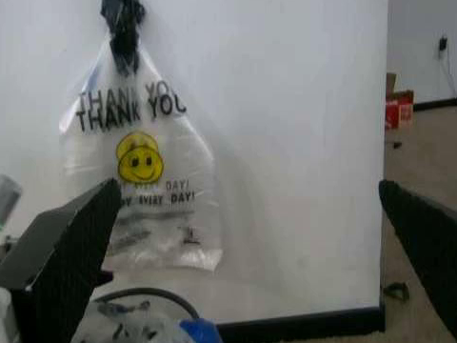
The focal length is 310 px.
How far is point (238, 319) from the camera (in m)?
0.735
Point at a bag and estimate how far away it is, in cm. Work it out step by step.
Pixel: (127, 131)
Edges: (63, 156), (182, 102)
Size in the image = √((182 - 63)² + (156 - 102)²) = 131 px
Physical size ≈ 25.1 cm
Depth = focal length · physical size / size in the image = 310 · 25.1 / 131 = 59.4 cm
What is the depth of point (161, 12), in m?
0.597
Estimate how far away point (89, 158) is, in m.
0.612
